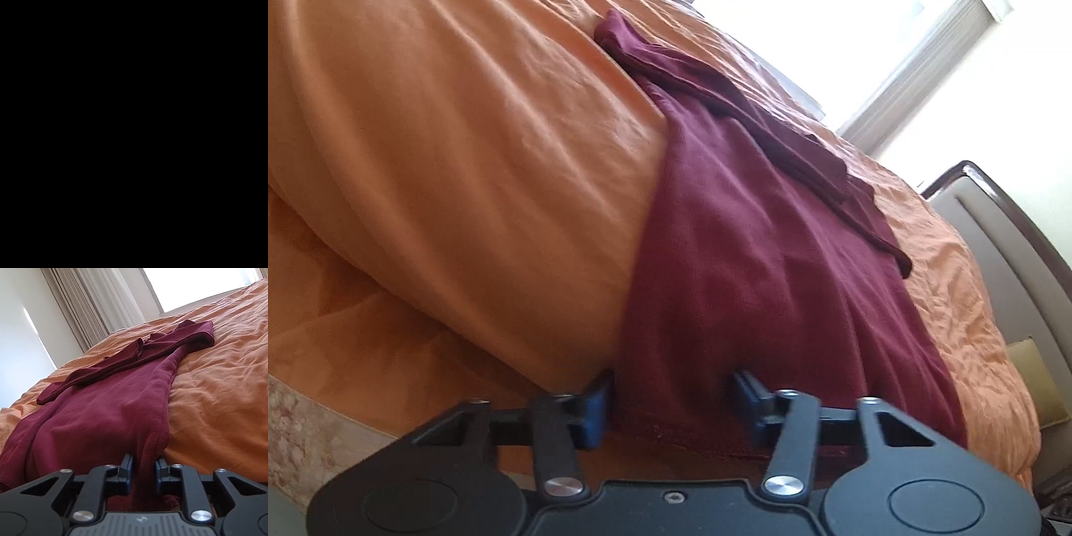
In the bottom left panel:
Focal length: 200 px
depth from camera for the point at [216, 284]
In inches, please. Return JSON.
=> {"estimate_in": 105.1}
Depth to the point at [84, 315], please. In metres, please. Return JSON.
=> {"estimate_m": 2.815}
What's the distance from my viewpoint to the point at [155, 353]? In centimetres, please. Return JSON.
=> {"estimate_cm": 39.3}
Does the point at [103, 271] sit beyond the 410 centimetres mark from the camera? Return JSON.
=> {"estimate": false}
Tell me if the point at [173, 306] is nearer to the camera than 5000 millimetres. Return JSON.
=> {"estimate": true}
